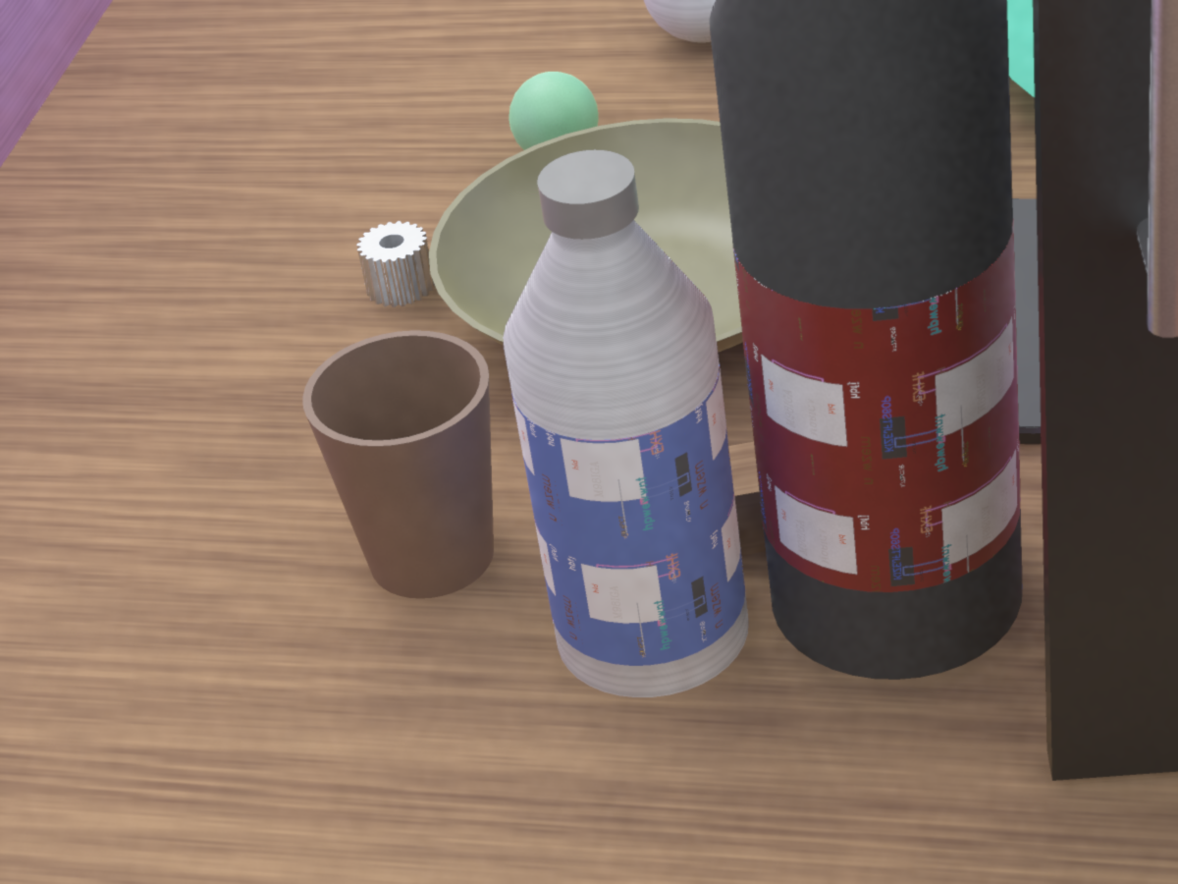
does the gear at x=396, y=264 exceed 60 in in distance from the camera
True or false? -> False.
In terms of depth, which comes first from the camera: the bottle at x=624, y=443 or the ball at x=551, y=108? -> The bottle.
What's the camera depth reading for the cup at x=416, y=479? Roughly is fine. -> About 35 in.
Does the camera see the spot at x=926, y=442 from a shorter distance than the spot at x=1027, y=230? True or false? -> True.
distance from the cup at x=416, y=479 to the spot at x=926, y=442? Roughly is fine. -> About 7 in.
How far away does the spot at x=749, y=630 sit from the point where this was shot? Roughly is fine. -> About 36 in.
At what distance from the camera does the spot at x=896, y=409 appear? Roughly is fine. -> About 32 in.
